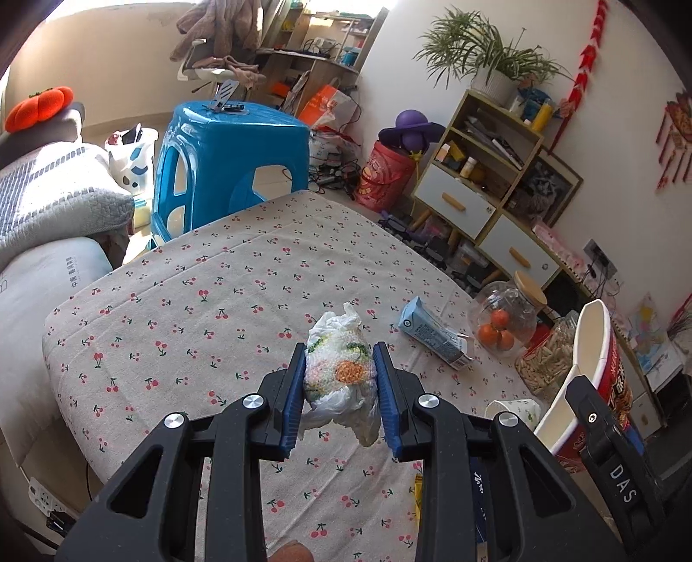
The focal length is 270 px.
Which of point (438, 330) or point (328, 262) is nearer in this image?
point (438, 330)

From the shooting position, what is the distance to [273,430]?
6.8cm

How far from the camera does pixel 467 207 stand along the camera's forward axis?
1065 mm

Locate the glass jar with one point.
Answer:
(504, 315)

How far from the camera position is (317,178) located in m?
1.423

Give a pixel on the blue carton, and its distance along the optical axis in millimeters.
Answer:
[432,335], 339 millimeters

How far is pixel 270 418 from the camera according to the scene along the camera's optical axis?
0.073 m

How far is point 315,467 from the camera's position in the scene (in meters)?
0.202

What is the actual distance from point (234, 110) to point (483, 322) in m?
0.659

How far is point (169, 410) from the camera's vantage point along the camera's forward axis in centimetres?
18.6

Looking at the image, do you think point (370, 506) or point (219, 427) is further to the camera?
point (370, 506)

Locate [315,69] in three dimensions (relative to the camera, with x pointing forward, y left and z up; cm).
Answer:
(122.5, 15.8, 131.9)

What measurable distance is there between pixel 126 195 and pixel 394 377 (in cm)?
71.0

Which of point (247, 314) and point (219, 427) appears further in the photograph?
point (247, 314)

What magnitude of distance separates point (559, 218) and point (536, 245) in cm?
34.9

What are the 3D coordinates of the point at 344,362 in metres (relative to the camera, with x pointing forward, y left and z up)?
(0.097, -0.001, -0.028)

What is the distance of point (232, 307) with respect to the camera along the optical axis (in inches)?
11.65

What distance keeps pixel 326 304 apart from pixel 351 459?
0.200 meters

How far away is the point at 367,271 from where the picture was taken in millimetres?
437
